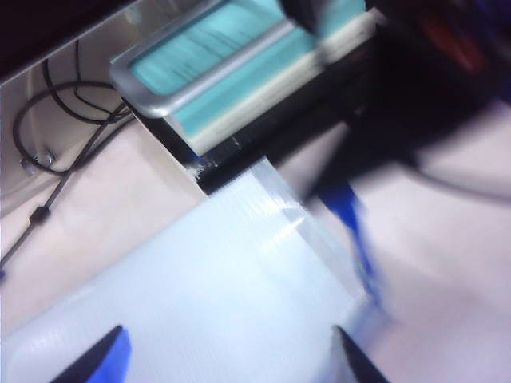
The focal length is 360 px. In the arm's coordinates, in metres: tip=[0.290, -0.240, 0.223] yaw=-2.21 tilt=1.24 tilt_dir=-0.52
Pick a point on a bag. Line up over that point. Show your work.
Bag: at (215, 288)
Where the gripper would land: below the picture
Offset right in the picture ≈ -0.096 m
Offset up in the picture ≈ 0.112 m
Picture right, in the arm's axes = (cos(yaw), sin(yaw)) = (cos(-2.21), sin(-2.21)) = (-0.597, -0.803)
Picture up, in the arm's axes = (-sin(yaw), cos(yaw)) = (0.803, -0.597)
Move = offset right · picture right + offset up · picture up = -0.096 · (-0.597, -0.803) + 0.112 · (0.803, -0.597) = (0.147, 0.010) m
Goal = tip + move = (0.290, -0.240) + (0.147, 0.010) = (0.437, -0.230) m
Distance to move = √(0.147² + 0.010²) = 0.147 m
Lined up before moving (within 0.02 m)? 0.147 ≥ 0.02, so no
